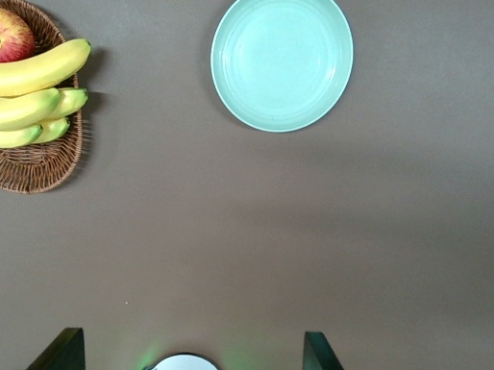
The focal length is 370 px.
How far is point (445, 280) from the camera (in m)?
0.659
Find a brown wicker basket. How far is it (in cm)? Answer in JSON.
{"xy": [37, 168], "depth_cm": 59.2}
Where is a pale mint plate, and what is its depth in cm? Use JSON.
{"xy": [283, 51], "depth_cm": 53.3}
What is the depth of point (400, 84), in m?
0.550
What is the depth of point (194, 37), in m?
0.534
